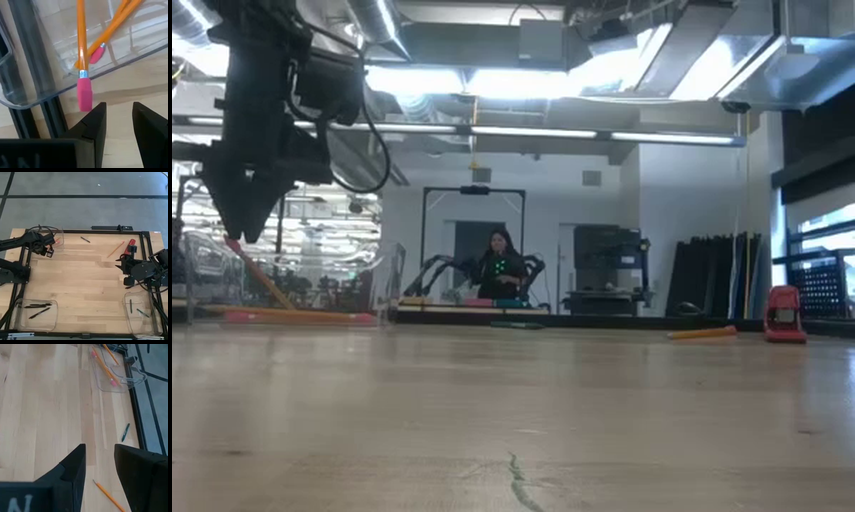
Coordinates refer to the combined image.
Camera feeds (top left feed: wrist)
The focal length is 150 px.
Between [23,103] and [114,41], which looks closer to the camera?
[114,41]

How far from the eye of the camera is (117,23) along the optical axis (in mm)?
184

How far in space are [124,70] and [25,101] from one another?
0.526 ft

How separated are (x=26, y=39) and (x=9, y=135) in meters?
0.172

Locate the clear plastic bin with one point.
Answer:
[11,88]

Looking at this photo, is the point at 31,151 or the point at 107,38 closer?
the point at 31,151

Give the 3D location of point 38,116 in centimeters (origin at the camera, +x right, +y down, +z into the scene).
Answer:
(-7.0, 5.1, 25.2)

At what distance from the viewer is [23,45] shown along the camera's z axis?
0.717ft

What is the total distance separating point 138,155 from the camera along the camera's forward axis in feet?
0.677

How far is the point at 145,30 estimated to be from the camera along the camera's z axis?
17.9 cm

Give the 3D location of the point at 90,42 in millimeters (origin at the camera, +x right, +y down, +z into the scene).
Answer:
(10, -56, 205)

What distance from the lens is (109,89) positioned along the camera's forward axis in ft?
0.677

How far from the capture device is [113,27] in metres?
0.187

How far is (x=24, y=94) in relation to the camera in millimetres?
251

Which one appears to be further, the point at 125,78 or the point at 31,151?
the point at 125,78

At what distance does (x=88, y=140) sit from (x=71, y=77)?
169 mm

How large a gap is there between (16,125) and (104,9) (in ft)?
0.693

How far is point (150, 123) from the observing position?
0.068m
